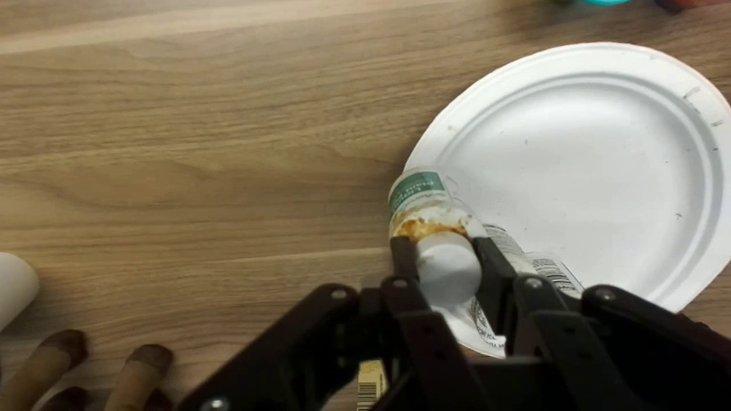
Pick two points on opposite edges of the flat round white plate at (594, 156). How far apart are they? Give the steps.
True size ≈ 13.7 cm
Edges: (544, 251), (662, 52)
Size in the image = √((662 − 544)² + (251 − 52)²) = 231 px
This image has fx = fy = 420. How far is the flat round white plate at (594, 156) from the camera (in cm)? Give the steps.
Depth = focal length × true size ÷ size in the image = 420 × 13.7 ÷ 231 = 24.9 cm
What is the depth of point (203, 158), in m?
0.276
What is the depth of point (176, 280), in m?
0.310
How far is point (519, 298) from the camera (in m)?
0.120
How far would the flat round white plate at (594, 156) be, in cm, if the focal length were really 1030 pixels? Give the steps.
Depth = focal length × true size ÷ size in the image = 1030 × 13.7 ÷ 231 = 61.1 cm
